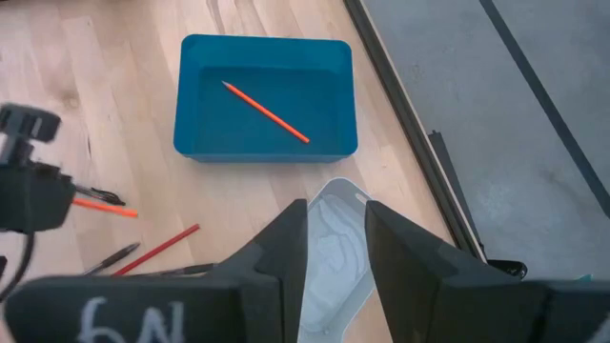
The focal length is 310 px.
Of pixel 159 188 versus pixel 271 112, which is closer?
pixel 159 188

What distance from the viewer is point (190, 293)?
0.04 meters

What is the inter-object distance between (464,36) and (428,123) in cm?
59.7

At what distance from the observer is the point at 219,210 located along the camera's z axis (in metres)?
0.47

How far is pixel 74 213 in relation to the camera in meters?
0.44

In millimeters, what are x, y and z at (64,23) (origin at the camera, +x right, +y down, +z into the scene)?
(-401, -246, 513)

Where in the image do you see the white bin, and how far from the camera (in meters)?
[334, 252], 0.466 meters

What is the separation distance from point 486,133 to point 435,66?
43.4 cm

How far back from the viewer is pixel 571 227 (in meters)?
1.47

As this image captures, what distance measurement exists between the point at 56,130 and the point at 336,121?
37.5 cm

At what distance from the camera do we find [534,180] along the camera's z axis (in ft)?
4.96

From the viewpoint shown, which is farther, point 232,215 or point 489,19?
point 489,19

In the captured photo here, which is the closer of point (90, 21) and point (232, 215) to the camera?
point (232, 215)

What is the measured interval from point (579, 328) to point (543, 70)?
217.9cm

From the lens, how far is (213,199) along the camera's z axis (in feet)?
1.54

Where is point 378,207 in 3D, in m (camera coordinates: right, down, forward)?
(0.025, 0.012, 0.104)

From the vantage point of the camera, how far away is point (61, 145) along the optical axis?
46.4 cm

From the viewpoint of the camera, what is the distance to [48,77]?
1.599 feet
